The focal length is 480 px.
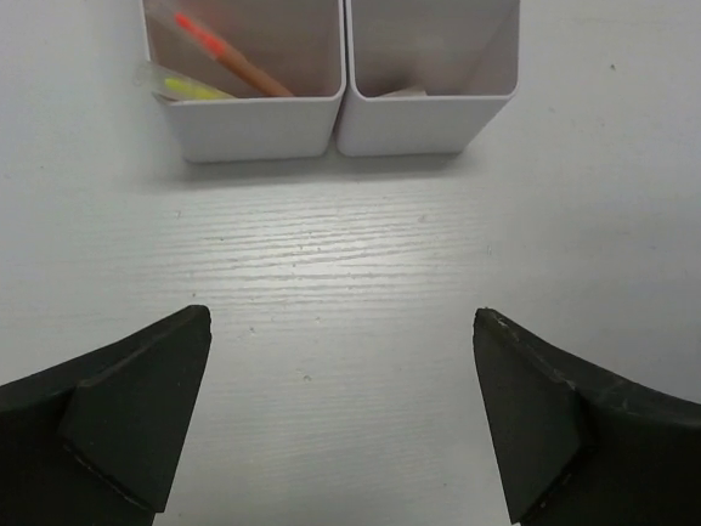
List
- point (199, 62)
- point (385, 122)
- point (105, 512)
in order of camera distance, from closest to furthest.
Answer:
1. point (105, 512)
2. point (199, 62)
3. point (385, 122)

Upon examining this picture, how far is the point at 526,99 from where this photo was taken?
34.3 cm

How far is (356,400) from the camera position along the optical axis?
279mm

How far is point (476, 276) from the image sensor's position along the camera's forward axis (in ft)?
1.007

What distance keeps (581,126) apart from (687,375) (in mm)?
187

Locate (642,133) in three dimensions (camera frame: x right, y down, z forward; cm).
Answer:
(21.9, -9.8, 35.2)

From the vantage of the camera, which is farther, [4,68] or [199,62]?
[4,68]

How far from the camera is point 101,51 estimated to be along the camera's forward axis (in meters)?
0.302

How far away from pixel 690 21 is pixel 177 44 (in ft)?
1.326

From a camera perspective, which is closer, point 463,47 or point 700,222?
point 463,47

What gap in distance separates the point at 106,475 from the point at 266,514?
0.635 ft

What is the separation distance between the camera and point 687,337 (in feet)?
1.051

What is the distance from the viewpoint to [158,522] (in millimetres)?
250

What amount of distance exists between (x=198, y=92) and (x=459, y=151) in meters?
0.174

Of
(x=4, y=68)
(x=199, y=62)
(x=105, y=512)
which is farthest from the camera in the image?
(x=4, y=68)

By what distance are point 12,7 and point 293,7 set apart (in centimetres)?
19.7

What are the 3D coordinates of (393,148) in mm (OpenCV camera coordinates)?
(27, -72, 301)

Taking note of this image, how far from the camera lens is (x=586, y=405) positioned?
0.076 meters

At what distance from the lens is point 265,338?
0.915 ft

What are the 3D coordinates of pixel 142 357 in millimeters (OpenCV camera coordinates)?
(-46, 21, 106)

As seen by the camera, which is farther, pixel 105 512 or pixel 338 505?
pixel 338 505

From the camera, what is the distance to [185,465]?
25.8 centimetres

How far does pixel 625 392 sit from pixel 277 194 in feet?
0.808
